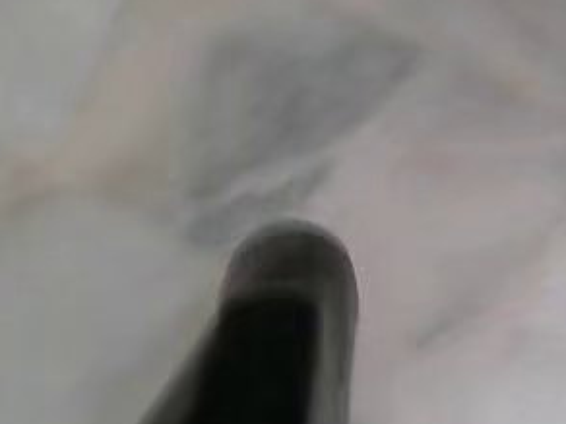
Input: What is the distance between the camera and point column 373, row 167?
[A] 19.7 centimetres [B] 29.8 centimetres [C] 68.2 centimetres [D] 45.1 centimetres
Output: [C] 68.2 centimetres
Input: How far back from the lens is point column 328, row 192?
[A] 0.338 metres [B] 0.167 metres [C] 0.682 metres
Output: [C] 0.682 metres
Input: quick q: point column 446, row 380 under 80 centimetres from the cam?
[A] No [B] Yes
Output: [B] Yes
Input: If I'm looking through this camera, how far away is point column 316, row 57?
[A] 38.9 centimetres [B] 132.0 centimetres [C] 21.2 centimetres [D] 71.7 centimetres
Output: [D] 71.7 centimetres
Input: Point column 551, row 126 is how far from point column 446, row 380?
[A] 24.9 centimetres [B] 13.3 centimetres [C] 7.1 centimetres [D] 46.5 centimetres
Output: [A] 24.9 centimetres
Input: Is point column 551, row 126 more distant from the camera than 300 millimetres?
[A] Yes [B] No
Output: [A] Yes
